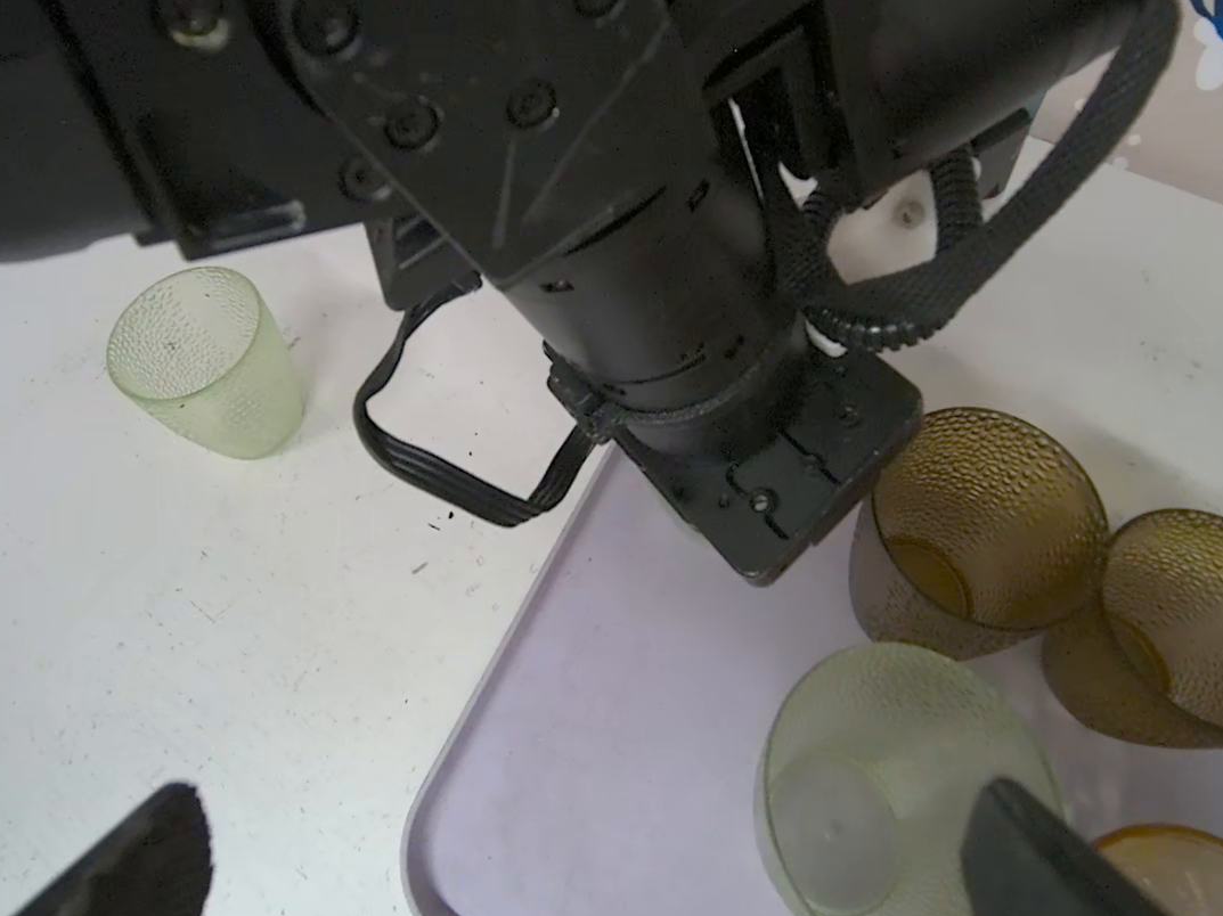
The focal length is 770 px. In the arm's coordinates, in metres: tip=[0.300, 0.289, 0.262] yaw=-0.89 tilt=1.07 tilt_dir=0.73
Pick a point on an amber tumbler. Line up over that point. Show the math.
Amber tumbler: at (984, 525)
Spot straight below the gripper: (642, 897)
Gap right in the picture: about 0.149 m
Gap up in the picture: about 0.119 m
Picture right, in the arm's axes = (cos(yaw), sin(yaw)) = (cos(-0.89), sin(-0.89)) = (0.629, -0.777)
Picture up, in the arm's axes = (-sin(yaw), cos(yaw)) = (0.777, 0.629)
Move = gap right * picture right + gap up * picture up = 0.149 * (0.629, -0.777) + 0.119 * (0.777, 0.629) = (0.186, -0.041) m
Goal = tip + move = (0.300, 0.289) + (0.186, -0.041) = (0.486, 0.248) m
Distance to move = sqrt(0.186^2 + (-0.041)^2) = 0.190 m
Lined up before the move (within 0.02 m)? 0.190 >= 0.02, so no
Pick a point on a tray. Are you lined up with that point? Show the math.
Tray: at (581, 867)
Spot straight below the gripper: (642, 897)
Gap right in the picture: about -0.023 m
Gap up in the picture: about 0.010 m
Picture right, in the arm's axes = (cos(yaw), sin(yaw)) = (cos(-0.89), sin(-0.89)) = (0.629, -0.777)
Picture up, in the arm's axes = (-sin(yaw), cos(yaw)) = (0.777, 0.629)
Move = gap right * picture right + gap up * picture up = -0.023 * (0.629, -0.777) + 0.010 * (0.777, 0.629) = (-0.007, 0.024) m
Goal = tip + move = (0.300, 0.289) + (-0.007, 0.024) = (0.293, 0.313) m
Distance to move = sqrt((-0.007)^2 + 0.024^2) = 0.025 m
Lined up (within 0.02 m)? 0.025 >= 0.02, so no
